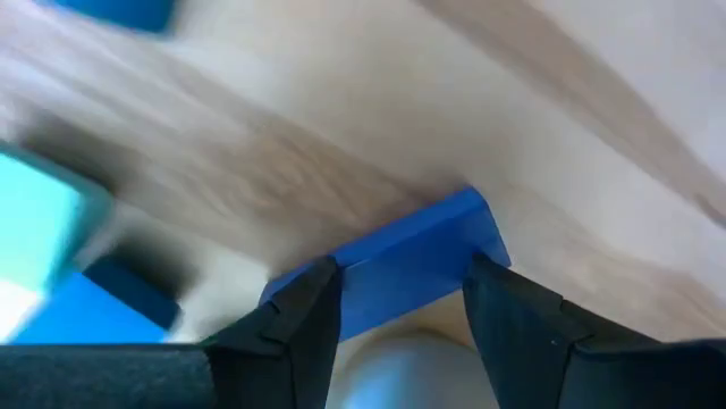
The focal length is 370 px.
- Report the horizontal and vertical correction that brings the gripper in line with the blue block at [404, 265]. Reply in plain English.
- For the TCP to aim directly at the blue block at [404, 265], the required in-plane correction is 0.001 metres to the right and 0.004 metres up.
